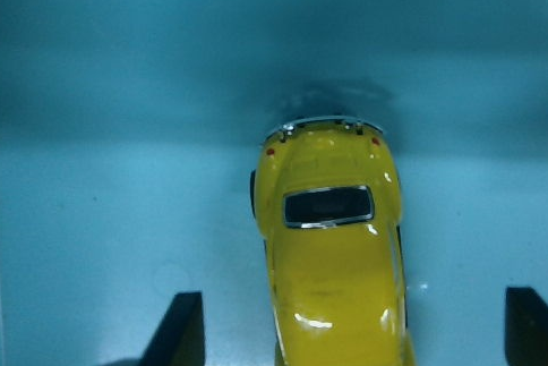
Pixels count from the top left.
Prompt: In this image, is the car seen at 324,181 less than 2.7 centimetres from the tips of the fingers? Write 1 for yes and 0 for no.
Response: 0

